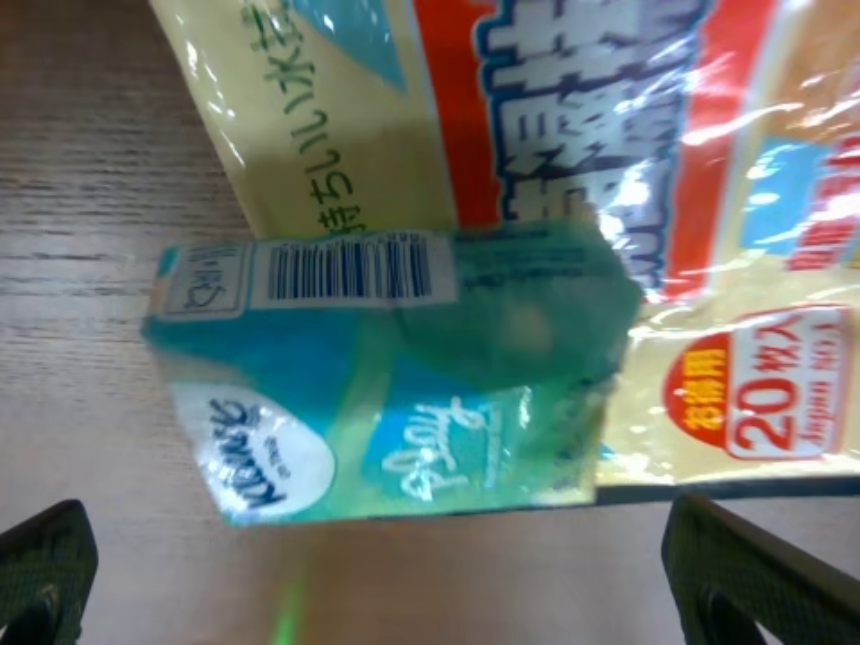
1. I'm curious how wide the small teal-green plastic packet @ (391, 361) is. A rough figure will do.
67 millimetres.
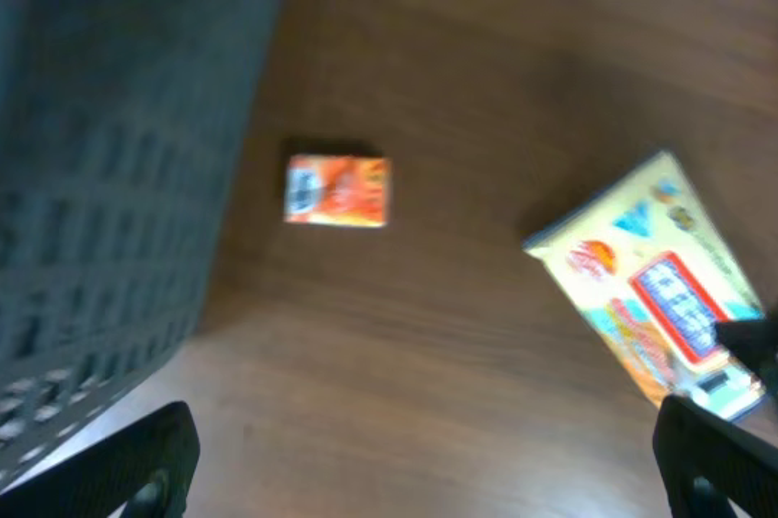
2. I'm curious how wide the small orange box @ (336, 184) is. A rough figure will do.
53 millimetres.
